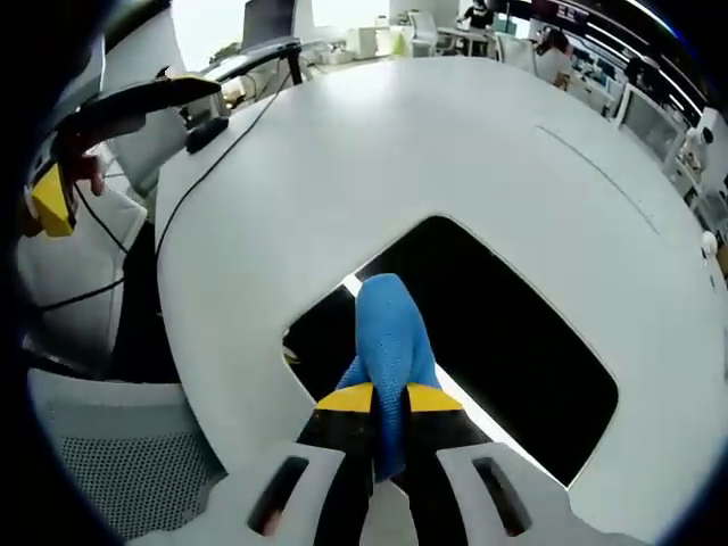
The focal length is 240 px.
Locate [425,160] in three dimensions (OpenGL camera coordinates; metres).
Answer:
(0.050, 0.119, -0.222)

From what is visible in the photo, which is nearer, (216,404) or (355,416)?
(355,416)

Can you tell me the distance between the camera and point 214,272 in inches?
6.98

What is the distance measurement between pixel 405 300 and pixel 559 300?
12.6cm

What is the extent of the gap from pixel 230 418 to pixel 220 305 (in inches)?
3.47

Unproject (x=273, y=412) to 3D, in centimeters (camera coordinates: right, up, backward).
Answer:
(-6.6, -8.6, -12.6)

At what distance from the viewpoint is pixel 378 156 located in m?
0.229

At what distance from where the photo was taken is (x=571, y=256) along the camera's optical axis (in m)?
0.164

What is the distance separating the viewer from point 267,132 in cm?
28.7

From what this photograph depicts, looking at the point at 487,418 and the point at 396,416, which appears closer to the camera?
the point at 396,416

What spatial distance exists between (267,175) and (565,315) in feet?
1.031

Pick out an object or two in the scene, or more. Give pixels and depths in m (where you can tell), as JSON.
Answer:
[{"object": "cleaning cloth", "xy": [390, 341], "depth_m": 0.116}, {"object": "mirror", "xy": [501, 330]}]

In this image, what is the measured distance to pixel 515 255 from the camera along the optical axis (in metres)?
0.167

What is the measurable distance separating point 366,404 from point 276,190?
0.698ft

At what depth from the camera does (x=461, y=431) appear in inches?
2.50

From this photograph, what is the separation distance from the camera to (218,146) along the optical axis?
11.62 inches

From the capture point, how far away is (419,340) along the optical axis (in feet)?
0.418
